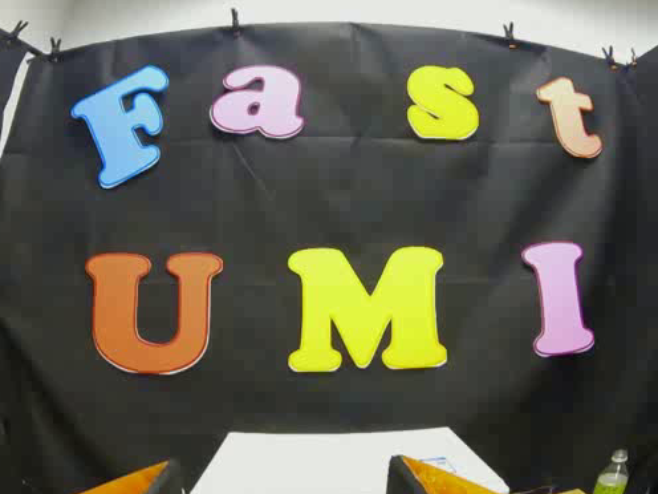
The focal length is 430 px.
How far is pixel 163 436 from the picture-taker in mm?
750

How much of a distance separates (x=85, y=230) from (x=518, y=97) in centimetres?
113.4

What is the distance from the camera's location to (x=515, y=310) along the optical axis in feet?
2.793

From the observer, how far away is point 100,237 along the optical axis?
32.95 inches

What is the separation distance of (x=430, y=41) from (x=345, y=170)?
519 millimetres

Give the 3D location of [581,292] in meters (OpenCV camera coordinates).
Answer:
(0.596, 0.107, 0.867)

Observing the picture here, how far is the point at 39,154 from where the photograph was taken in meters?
0.841

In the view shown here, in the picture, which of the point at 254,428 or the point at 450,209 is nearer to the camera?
the point at 254,428

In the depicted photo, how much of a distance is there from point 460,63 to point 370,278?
2.326ft

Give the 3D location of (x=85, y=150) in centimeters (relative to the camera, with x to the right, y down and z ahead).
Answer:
(-57.6, -27.6, 87.8)

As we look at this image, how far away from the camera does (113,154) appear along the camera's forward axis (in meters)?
0.887

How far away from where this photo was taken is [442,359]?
0.832m

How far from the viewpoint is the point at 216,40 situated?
3.213 ft

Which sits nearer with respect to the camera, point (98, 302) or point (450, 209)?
point (98, 302)

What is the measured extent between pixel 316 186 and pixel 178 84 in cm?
46.5

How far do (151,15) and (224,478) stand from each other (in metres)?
1.300

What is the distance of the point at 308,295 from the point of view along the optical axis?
860 mm

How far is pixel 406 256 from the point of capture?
88.8 cm

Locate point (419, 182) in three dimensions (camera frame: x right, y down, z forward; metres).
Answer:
(0.205, -0.165, 0.930)

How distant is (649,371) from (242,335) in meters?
1.019

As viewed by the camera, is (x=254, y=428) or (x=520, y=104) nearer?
(x=254, y=428)
